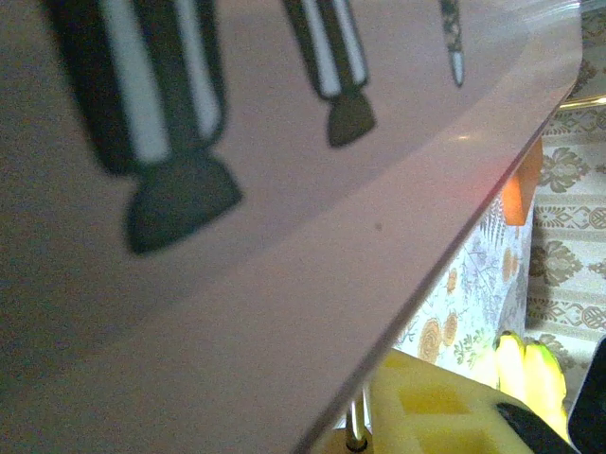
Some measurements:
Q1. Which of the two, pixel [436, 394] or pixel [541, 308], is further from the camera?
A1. Pixel [541, 308]

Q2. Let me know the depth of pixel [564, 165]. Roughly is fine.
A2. 22 inches

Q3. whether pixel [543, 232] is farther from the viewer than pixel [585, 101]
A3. Yes

